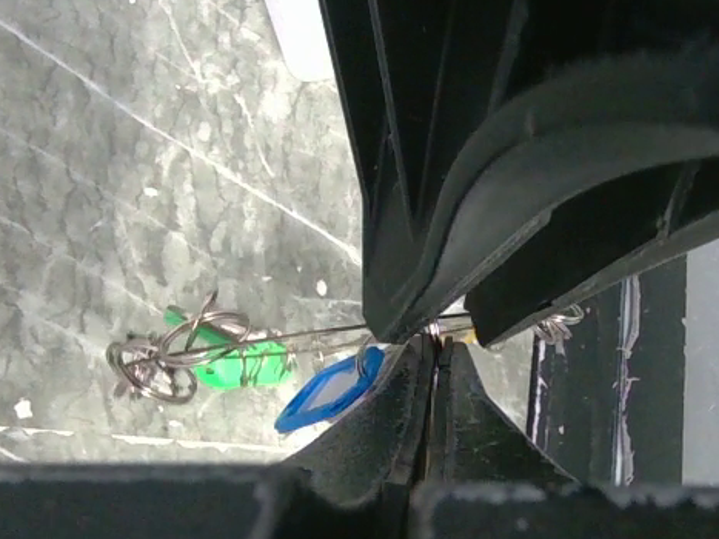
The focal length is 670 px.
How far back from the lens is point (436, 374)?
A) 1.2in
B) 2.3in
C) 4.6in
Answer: C
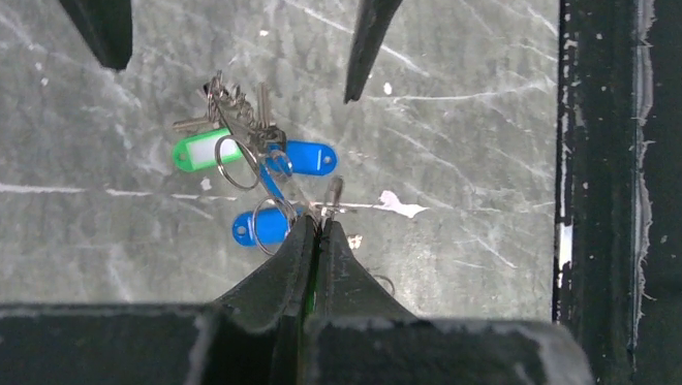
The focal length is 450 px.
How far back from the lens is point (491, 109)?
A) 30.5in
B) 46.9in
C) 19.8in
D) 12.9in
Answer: D
